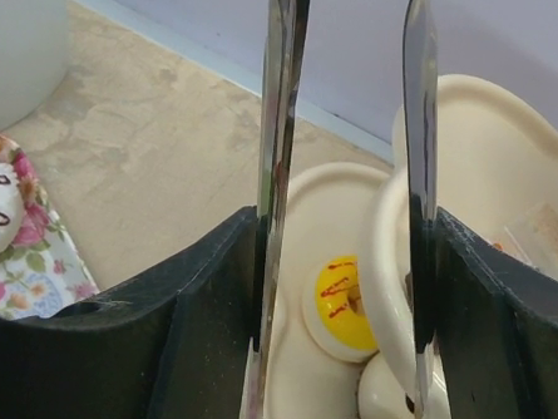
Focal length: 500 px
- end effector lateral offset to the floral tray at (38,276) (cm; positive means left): 17
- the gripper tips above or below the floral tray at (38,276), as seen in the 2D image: above
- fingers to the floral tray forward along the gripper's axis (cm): 4
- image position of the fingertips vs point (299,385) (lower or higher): higher
